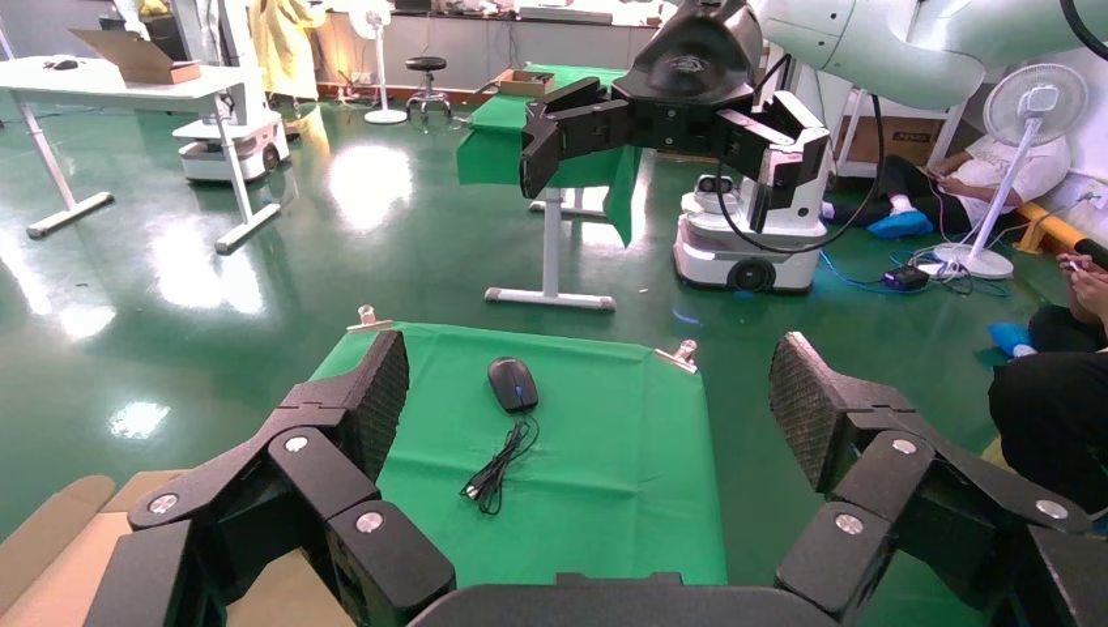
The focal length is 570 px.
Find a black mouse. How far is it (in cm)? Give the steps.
Location: (514, 384)
Endpoints: (501, 358), (525, 411)
Apparent size = sqrt((525 - 501)^2 + (411 - 358)^2) = 58 px
Actual size ≈ 8.8 cm
Distance from the camera = focal length * actual size / apparent size = 570 * 8.8 / 58 = 86.5 cm
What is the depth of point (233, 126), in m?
3.395
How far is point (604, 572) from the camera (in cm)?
59.7
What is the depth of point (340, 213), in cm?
313.6
